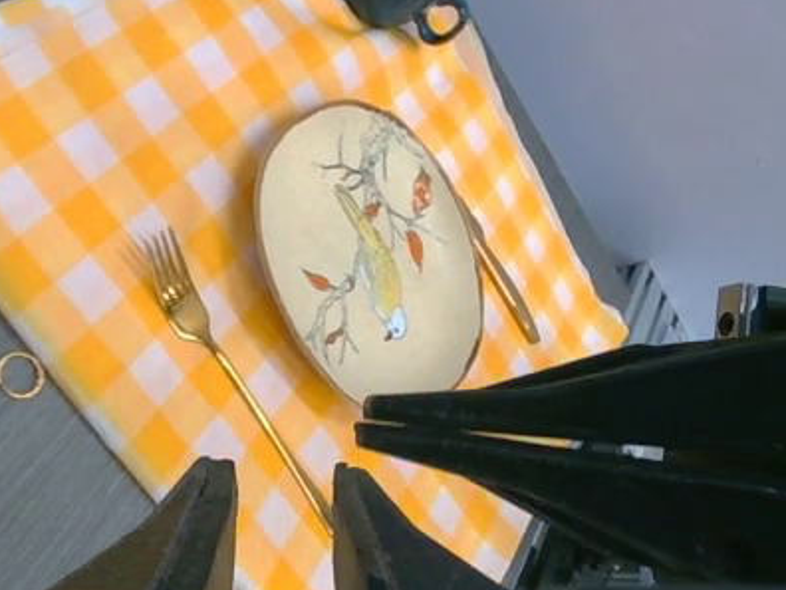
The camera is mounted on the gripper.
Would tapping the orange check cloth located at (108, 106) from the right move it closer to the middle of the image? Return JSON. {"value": "no"}
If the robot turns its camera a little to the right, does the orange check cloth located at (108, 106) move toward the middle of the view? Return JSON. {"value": "no"}
